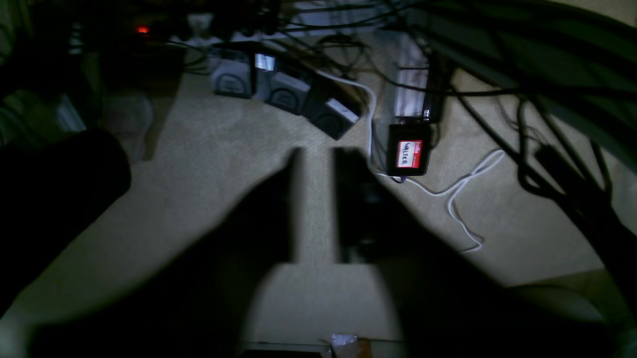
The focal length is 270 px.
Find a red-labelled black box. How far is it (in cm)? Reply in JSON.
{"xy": [410, 154], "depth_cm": 63.0}
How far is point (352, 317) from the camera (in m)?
0.968
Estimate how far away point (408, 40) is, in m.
0.512
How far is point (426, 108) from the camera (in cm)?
58.4
